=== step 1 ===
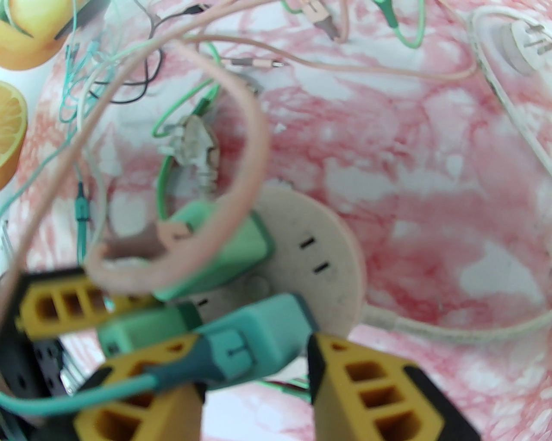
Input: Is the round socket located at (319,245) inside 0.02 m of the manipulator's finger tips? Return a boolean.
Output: false
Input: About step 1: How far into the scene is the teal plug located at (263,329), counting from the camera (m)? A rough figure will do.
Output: 0.08
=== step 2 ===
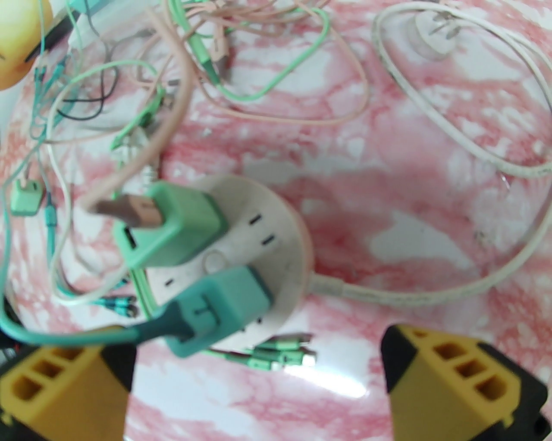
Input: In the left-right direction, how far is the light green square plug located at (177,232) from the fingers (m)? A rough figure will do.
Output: left: 0.04
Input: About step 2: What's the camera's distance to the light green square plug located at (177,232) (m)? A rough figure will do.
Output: 0.12
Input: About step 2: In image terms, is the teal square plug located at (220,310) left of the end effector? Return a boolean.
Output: true
